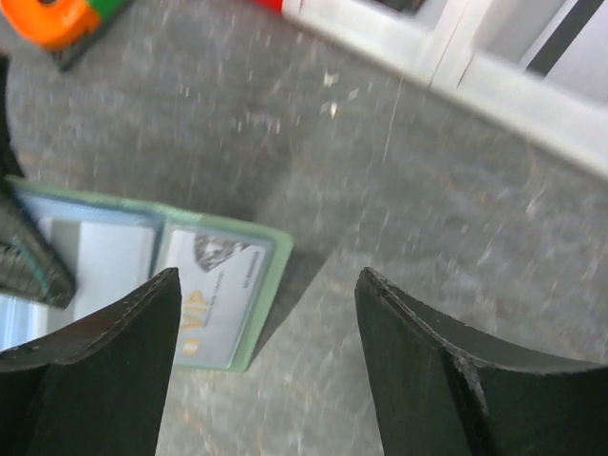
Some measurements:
<question>Give me the range from the camera to point [241, 418]. (in m) Tell me briefly.</question>
<answer>Along the camera's viewing axis, point [241, 418] is 0.267m out.</answer>
<question>Please tell me whether point [597, 81] or point [162, 363] is farther from the camera. Answer in a sentence.</question>
<answer>In this photo, of point [597, 81] and point [162, 363], the more distant one is point [597, 81].</answer>
<question>I want to know how far point [393, 245] is from the camera. (in m) Tell me briefly.</question>
<answer>From the lens, point [393, 245] is about 0.270m away.</answer>
<question>Roughly how far is point [355, 87] from point [441, 425] in the actual scene in m? Tell me briefly.</question>
<answer>Going straight from point [355, 87] to point [441, 425] covers 0.262m.</answer>
<question>Give me the depth of point [441, 425]. (in m) Tell me briefly.</question>
<answer>The range from the camera to point [441, 425] is 0.077m.</answer>
<question>depth of point [355, 87]
(in m) Tell me briefly.</question>
<answer>Point [355, 87] appears at a camera distance of 0.300m.</answer>
<question>I want to know how far point [276, 393] is from the camera. (in m) Tell me briefly.</question>
<answer>The photo places point [276, 393] at a depth of 0.265m.</answer>
<question>How much distance lies between point [162, 363] and point [241, 418], point to point in m? Tell me briefly.</question>
<answer>The straight-line distance between point [162, 363] and point [241, 418] is 0.171m.</answer>
